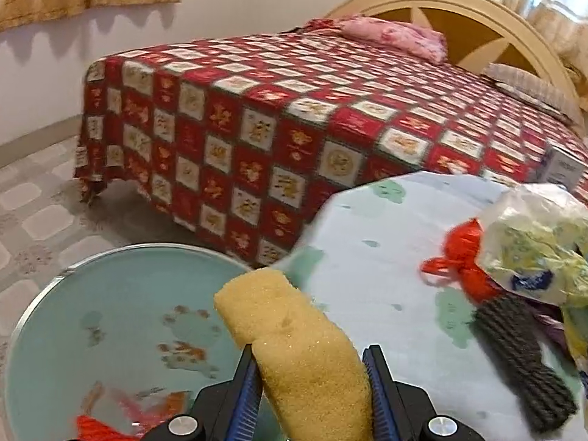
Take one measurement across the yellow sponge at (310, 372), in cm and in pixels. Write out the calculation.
Actual size ≈ 3.0 cm
Opposite edges: (267, 396), (354, 348)
Apparent size = √((354 − 267)² + (396 − 348)²) = 99 px
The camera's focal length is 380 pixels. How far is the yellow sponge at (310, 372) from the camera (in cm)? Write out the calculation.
Distance = focal length × actual size / apparent size = 380 × 3.0 / 99 = 11.5 cm
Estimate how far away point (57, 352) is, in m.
0.25
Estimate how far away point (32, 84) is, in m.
1.30
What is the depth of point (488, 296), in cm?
31.0
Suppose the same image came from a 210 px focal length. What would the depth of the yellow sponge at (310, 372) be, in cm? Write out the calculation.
Distance = focal length × actual size / apparent size = 210 × 3.0 / 99 = 6.4 cm
